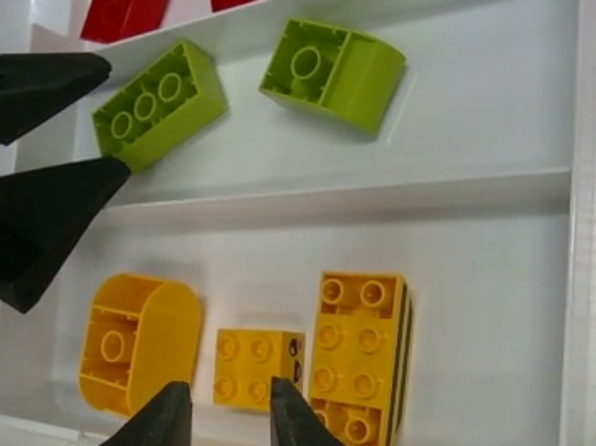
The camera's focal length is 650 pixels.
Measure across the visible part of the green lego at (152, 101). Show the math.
Physical size ≈ 3.9 cm
Endpoints: (134, 78), (184, 140)
Size in the image = √((184 - 134)² + (140 - 78)²) = 80 px
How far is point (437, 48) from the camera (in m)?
0.244
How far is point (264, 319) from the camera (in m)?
0.277
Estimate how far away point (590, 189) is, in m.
0.207
